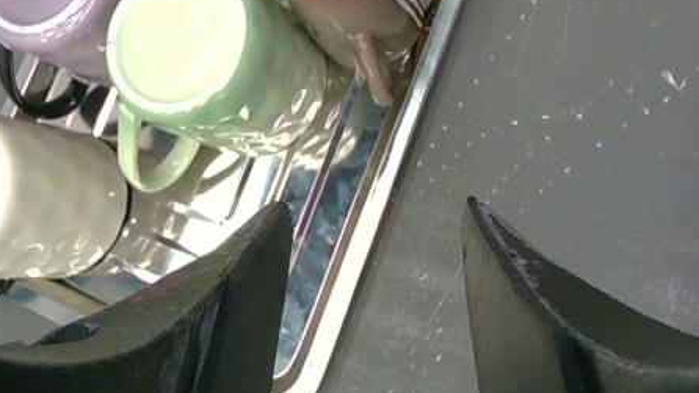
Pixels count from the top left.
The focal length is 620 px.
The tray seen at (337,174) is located 19.4 cm from the end effector's fingertips.
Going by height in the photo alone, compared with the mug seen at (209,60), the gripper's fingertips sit lower.
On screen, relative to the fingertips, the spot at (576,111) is higher.
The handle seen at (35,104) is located 30.0 cm from the end effector's fingertips.
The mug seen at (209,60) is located 15.5 cm from the end effector's fingertips.
